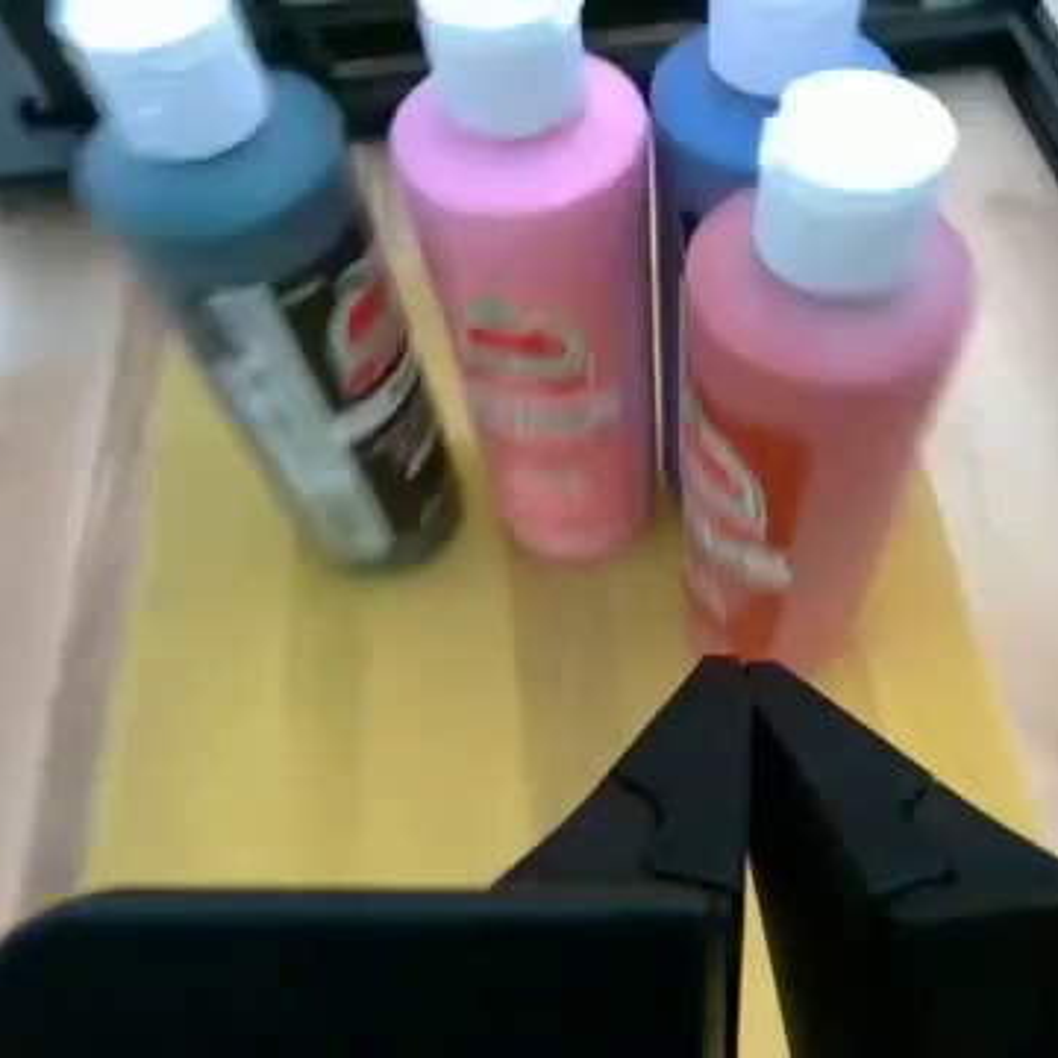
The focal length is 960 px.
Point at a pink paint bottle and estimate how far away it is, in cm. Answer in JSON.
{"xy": [521, 121], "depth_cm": 16.8}
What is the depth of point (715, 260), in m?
0.159
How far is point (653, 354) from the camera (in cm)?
23.3
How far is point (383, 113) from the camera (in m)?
0.383
